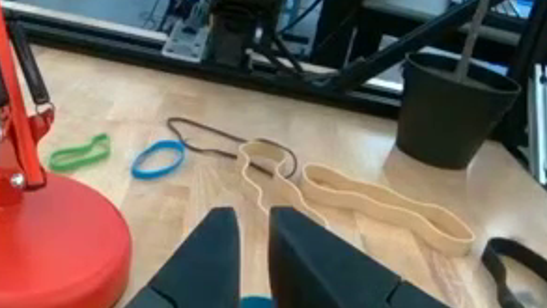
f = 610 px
How far into the scene is the surface at [501, 232], counting from the camera, in millimetres? A rough figure will do.
560
How far into the scene is the surface at [120, 71], counting from the camera, in millimetres? A rough figure will do.
703
How far into the scene is the surface at [19, 155], counting from the camera, in millimetres? A rough figure will do.
330
